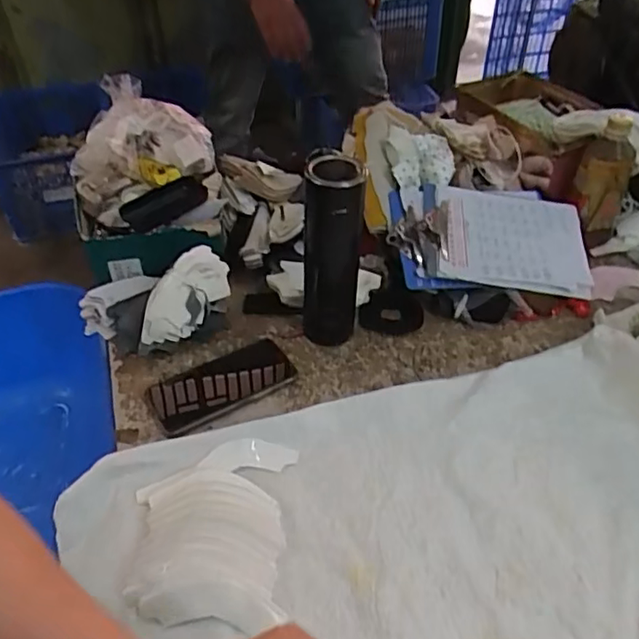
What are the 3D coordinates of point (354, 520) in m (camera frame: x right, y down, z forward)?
(0.032, 0.188, 0.545)

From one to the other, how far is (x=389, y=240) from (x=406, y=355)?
16.0 cm

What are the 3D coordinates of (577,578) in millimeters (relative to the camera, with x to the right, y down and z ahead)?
(226, 227, 510)

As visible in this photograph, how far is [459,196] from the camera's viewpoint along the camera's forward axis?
32.17 inches

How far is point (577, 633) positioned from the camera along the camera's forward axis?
478 millimetres

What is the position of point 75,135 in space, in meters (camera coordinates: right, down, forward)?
(-0.936, -0.707, 2.229)

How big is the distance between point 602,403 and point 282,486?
0.37m

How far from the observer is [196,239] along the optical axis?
2.427 ft

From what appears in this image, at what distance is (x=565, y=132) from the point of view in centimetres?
87.2

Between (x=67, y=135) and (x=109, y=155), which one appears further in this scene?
(x=67, y=135)

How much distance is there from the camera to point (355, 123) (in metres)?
0.87

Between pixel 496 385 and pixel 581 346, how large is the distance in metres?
0.12

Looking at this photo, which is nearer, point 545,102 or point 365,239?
point 365,239

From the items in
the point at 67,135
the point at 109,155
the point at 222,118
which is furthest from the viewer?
the point at 67,135

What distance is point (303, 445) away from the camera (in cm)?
60.2

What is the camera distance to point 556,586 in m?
0.51

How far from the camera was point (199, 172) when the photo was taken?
83.5 centimetres

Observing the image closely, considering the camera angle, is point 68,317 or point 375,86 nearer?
point 68,317

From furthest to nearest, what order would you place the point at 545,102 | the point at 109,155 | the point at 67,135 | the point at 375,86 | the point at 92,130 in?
the point at 67,135 > the point at 375,86 > the point at 545,102 > the point at 92,130 > the point at 109,155

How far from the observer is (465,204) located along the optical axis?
32.08 inches

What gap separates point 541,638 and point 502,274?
1.411 ft

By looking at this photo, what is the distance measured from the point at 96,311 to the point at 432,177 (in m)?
0.49

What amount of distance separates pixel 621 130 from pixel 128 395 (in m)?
0.73
